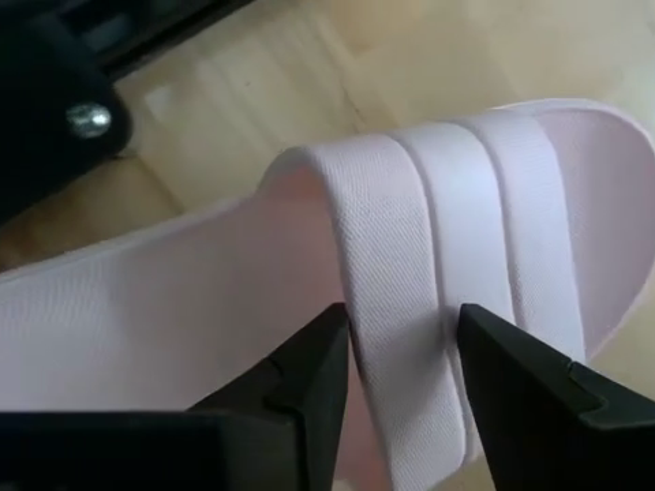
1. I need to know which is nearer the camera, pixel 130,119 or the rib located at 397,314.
The rib located at 397,314, by the look of it.
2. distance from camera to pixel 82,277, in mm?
It's 137 mm away.
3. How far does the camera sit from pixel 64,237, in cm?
Pixel 64,237 sits about 14.8 cm away.
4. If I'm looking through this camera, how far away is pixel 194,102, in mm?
149 mm.
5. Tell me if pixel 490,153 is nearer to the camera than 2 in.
no
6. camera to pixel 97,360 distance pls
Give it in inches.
Around 5.5 in.
